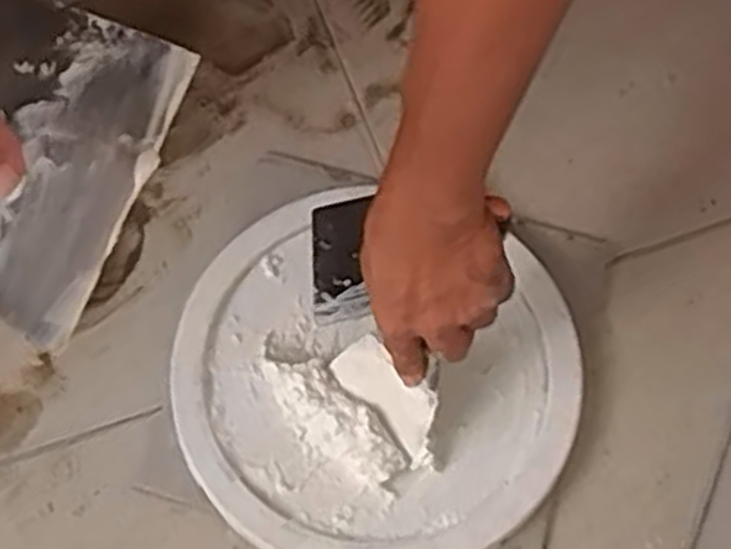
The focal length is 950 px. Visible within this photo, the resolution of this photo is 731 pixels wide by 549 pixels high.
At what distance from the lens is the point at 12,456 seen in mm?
725

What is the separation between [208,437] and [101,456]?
0.298 ft

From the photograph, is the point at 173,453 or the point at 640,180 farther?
the point at 640,180

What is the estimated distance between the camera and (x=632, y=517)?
27.77 inches

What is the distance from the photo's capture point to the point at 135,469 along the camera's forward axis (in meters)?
0.718

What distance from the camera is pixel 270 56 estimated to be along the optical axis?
2.871ft

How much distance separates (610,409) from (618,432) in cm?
2.0

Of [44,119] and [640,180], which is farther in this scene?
[640,180]

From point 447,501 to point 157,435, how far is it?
228 mm

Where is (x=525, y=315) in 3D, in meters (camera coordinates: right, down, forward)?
(0.125, 0.033, 0.744)

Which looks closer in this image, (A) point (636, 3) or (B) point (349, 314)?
(B) point (349, 314)

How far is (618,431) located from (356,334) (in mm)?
218

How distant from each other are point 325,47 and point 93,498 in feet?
1.482

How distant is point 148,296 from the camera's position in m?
0.770

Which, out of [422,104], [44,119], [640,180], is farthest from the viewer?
[640,180]

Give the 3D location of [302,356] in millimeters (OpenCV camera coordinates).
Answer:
(-49, 64, 730)

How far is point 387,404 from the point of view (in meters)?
0.697

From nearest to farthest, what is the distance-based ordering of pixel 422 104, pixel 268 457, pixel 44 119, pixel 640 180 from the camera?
pixel 44 119, pixel 422 104, pixel 268 457, pixel 640 180

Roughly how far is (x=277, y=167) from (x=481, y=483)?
1.053ft

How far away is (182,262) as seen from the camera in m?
0.784

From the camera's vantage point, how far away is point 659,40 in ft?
2.863

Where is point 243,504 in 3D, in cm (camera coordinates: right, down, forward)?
(-8.9, 16.8, 68.3)

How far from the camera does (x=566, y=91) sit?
0.851 meters
